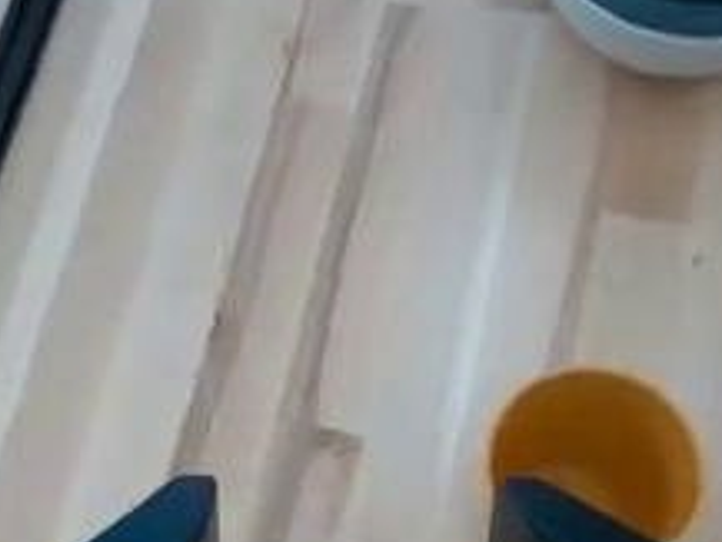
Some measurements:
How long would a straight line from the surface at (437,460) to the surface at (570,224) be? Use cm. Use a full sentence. The surface at (437,460) and the surface at (570,224) sit about 13.8 cm from each other.
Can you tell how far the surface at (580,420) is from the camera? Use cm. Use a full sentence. The camera depth at the surface at (580,420) is 43.0 cm.
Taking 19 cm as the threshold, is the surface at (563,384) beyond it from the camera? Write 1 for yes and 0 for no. 1
